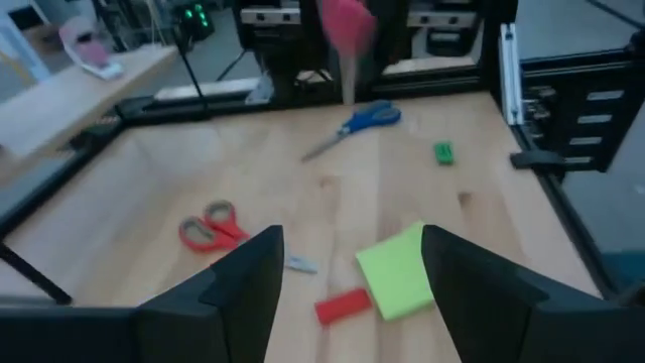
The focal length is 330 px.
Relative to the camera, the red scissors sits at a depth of 15.6 in.
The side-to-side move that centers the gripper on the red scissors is 5.8 in left.
